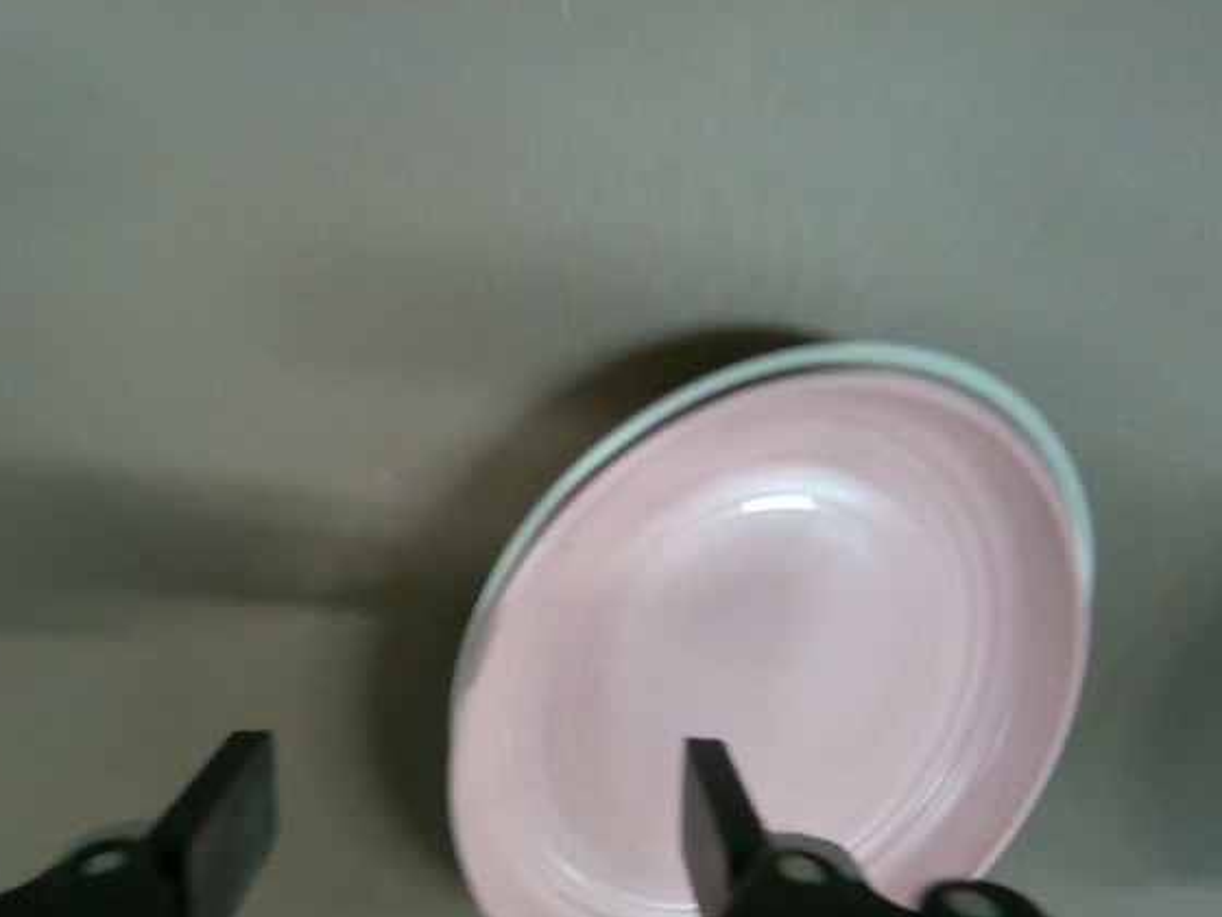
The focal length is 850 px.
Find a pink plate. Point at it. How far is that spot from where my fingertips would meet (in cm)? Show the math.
Where the fingertips would meet: at (477, 796), depth ≈ 16.4 cm
Pink plate: at (786, 642), depth ≈ 23.3 cm
Forward = object depth − fingertip depth = 23.3 − 16.4 = 6.9 cm
Right of the fingertips ≈ 8.1 cm
Down from the fingertips ≈ -1.6 cm
Total distance = √(forward² + right² + down²) = √(6.9² + 8.1² + (-1.6)²) = 10.8 cm
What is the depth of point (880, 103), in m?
0.21
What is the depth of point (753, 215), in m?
0.21
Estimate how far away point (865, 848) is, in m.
0.26
